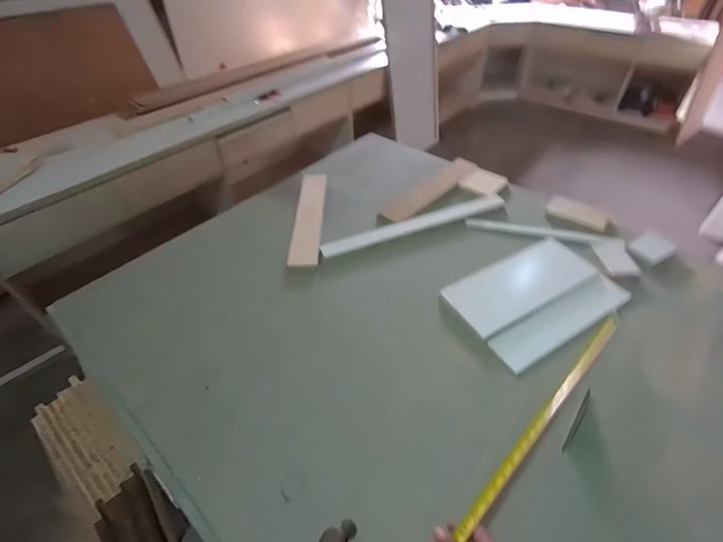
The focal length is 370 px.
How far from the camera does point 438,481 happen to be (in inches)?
27.54

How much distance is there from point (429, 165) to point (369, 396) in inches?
38.98

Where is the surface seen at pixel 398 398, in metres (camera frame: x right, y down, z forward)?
(0.074, 0.252, 0.745)

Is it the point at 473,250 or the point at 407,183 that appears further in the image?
the point at 407,183

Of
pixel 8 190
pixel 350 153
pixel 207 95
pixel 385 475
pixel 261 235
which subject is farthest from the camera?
pixel 207 95

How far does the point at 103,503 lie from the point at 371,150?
1.310 metres

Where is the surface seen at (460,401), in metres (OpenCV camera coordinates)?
(0.197, 0.258, 0.744)

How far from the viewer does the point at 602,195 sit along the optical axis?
7.938 ft

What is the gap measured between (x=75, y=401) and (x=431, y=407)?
3.689 ft

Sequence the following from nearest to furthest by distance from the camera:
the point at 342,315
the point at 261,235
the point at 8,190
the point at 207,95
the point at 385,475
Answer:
the point at 385,475 → the point at 342,315 → the point at 261,235 → the point at 8,190 → the point at 207,95

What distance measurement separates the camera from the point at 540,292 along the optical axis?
0.907 metres

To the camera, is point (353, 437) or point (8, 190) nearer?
point (353, 437)

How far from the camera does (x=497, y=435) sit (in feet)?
2.340

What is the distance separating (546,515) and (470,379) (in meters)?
0.246

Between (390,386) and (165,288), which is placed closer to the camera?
(390,386)

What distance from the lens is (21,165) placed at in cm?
172.9

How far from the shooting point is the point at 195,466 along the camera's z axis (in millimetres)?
663

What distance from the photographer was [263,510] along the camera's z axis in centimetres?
64.6

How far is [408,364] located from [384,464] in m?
0.188

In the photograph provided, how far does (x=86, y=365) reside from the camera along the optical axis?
4.225 feet

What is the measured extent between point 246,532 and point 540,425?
1.697 ft

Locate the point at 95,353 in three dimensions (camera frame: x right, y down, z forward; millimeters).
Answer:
(-898, 276, 1288)

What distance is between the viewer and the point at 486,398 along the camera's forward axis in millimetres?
745
